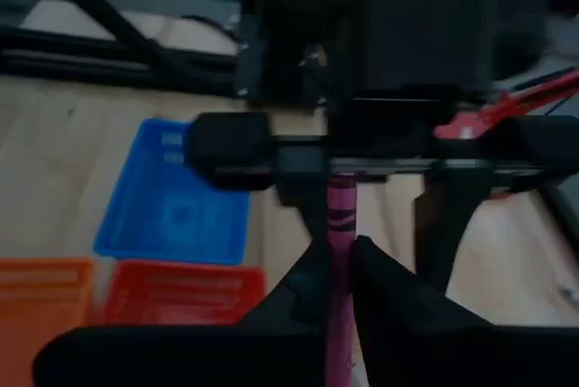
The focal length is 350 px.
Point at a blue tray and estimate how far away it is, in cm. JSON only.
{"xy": [175, 220], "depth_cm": 35.1}
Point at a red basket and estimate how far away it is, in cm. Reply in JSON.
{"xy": [163, 293], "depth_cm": 29.1}
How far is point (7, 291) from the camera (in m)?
0.264
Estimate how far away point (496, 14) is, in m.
0.096
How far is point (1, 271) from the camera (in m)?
0.249
